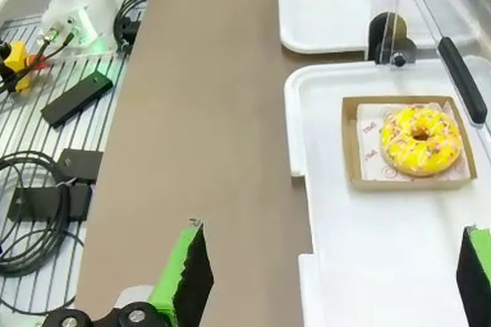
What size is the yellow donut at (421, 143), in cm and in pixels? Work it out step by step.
Real size ≈ 9.3 cm
Edge pixels: (381, 141), (460, 141)
Size in the image = 460 - 381 = 79 px
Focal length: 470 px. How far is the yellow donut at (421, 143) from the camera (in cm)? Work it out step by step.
Depth = focal length · real size / size in the image = 470 · 9.3 / 79 = 55.3 cm
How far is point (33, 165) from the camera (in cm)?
70.6
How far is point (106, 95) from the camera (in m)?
0.855
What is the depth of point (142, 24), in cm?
76.5
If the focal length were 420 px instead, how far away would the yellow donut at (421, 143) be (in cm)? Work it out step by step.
Depth = focal length · real size / size in the image = 420 · 9.3 / 79 = 49.4 cm
